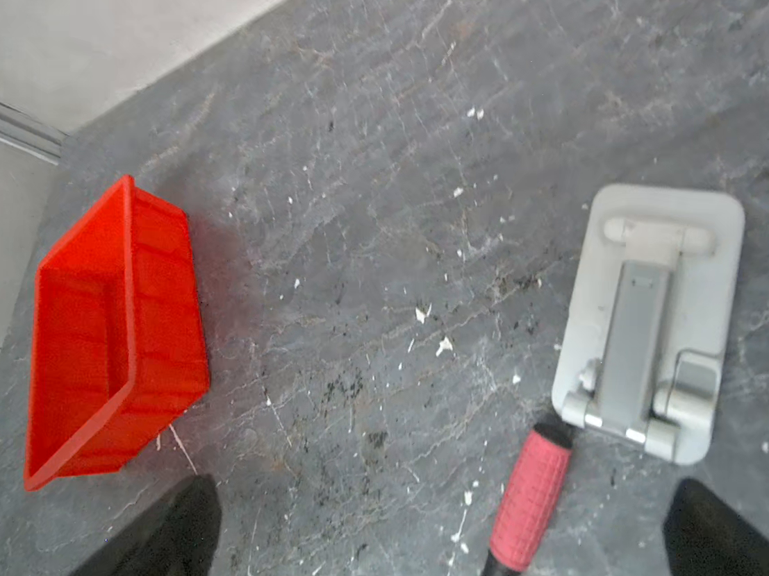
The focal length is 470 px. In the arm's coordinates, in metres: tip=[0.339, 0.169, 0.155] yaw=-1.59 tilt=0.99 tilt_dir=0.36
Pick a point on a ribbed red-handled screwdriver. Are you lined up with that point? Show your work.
Ribbed red-handled screwdriver: pixel (528, 500)
Going straight down, the gripper lands at: (597, 470)
Offset right in the image ≈ -0.027 m
Offset up in the image ≈ -0.011 m
Image right, in the arm's axes = (cos(yaw), sin(yaw)) = (cos(-1.59), sin(-1.59)) = (-0.019, -1.000)
Image up, in the arm's axes = (-sin(yaw), cos(yaw)) = (1.000, -0.019)
Move = offset right × image right + offset up × image up = -0.027 × (-0.019, -1.000) + (-0.011) × (1.000, -0.019) = (-0.010, 0.027) m
Target = tip + move = (0.339, 0.169) + (-0.010, 0.027) = (0.329, 0.196) m
Length of the move = √((-0.010)² + 0.027²) = 0.029 m
Lined up (within 0.02 m)? 0.029 ≥ 0.02, so no
